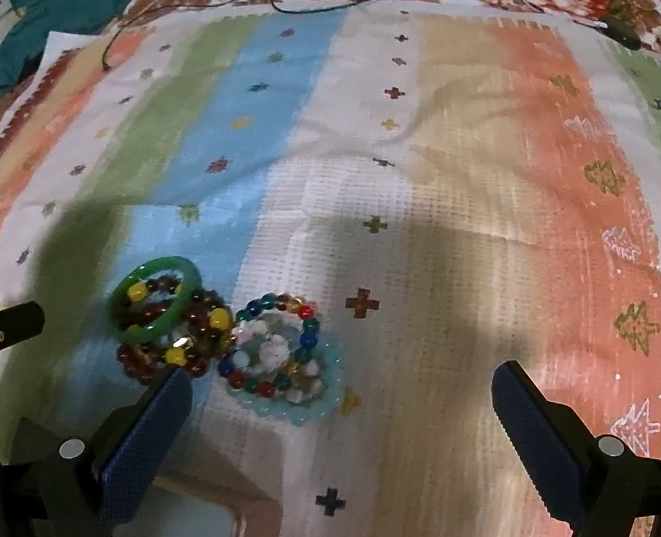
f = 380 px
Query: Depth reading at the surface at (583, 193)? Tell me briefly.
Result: The depth of the surface at (583, 193) is 24.9 centimeters.
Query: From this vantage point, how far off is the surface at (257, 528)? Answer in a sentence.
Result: The z-distance from the camera to the surface at (257, 528) is 13.5 centimeters.
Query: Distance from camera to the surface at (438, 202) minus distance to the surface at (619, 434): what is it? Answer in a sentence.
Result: The camera's distance to the surface at (438, 202) is greater than its distance to the surface at (619, 434) by 9.1 centimeters.
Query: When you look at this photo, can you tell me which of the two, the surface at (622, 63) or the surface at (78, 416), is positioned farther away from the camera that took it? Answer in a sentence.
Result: Of the surface at (622, 63) and the surface at (78, 416), the one with the larger depth is the surface at (622, 63).
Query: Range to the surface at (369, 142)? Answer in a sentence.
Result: From the viewpoint of this photo, the surface at (369, 142) is 29.6 centimeters away.
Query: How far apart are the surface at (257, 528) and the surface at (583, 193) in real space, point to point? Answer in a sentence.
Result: The distance of the surface at (257, 528) from the surface at (583, 193) is about 31.1 centimeters.
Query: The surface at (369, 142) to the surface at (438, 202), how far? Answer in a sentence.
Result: The distance separating the surface at (369, 142) and the surface at (438, 202) is roughly 8.3 centimeters.
